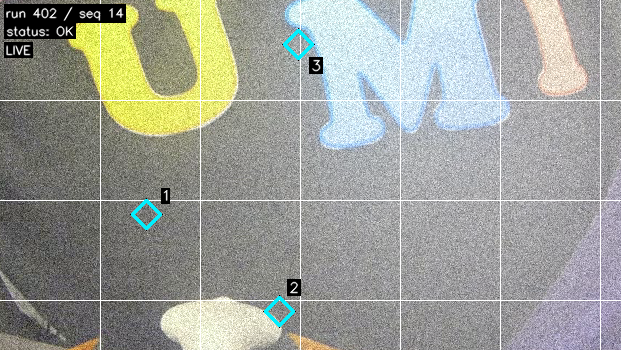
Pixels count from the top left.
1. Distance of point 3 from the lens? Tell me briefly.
22.7 in, roughly.
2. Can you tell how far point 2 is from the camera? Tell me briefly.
Around 29.8 in.
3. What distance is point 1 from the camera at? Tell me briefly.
Depth: 25.8 in.
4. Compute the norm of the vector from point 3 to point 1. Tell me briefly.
About 18.5 in apart.
